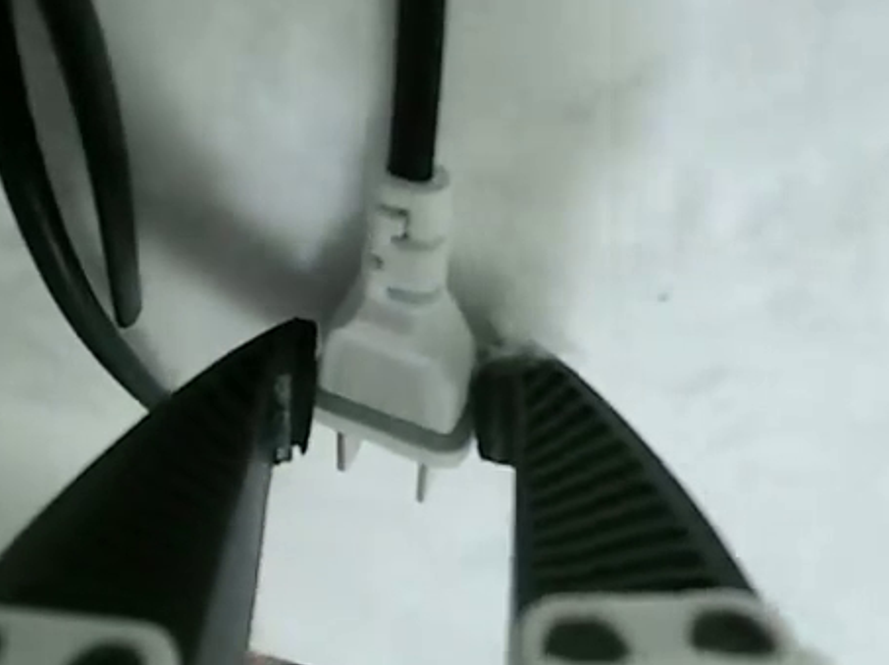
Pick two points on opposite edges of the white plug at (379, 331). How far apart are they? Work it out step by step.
Real size ≈ 1.8 cm
Opposite edges: (329, 329), (471, 336)
Apparent size = √((471 − 329)² + (336 − 329)²) = 142 px
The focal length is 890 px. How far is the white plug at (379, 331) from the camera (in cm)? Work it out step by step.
Distance = focal length × real size / apparent size = 890 × 1.8 / 142 = 11.3 cm
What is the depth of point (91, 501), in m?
0.09
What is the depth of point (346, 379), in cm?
11.8
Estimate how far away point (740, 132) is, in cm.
9.2
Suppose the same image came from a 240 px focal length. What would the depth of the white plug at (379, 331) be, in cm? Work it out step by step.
Distance = focal length × real size / apparent size = 240 × 1.8 / 142 = 3.0 cm
